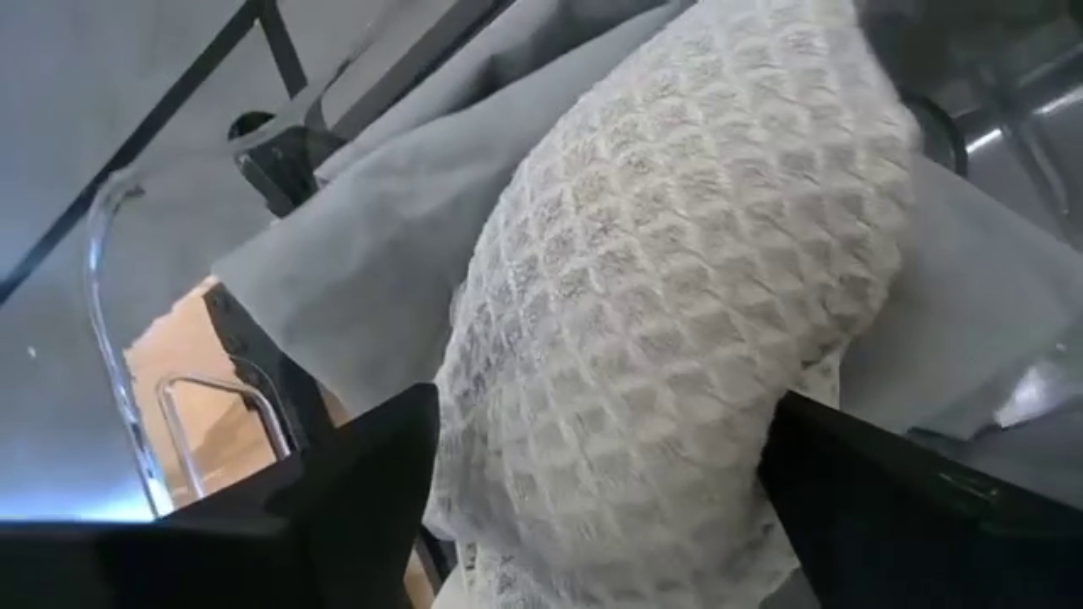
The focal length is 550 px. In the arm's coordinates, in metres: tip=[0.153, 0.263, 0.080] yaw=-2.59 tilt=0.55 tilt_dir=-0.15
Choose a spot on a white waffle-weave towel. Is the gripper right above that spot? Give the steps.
White waffle-weave towel: at (679, 322)
Going straight down, the gripper lands at: (597, 405)
Gap right in the image ≈ 0.020 m
Gap up in the image ≈ 0.017 m
Image right, in the arm's axes = (cos(yaw), sin(yaw)) = (cos(-2.59), sin(-2.59)) = (-0.852, -0.524)
Image up, in the arm's axes = (-sin(yaw), cos(yaw)) = (0.524, -0.852)
Move = gap right · image right + gap up · image up = 0.020 · (-0.852, -0.524) + 0.017 · (0.524, -0.852) = (-0.008, -0.025) m
Goal = tip + move = (0.153, 0.263) + (-0.008, -0.025) = (0.145, 0.238) m
Length of the move = √((-0.008)² + (-0.025)²) = 0.026 m
Lined up (within 0.02 m)? 0.026 ≥ 0.02, so no
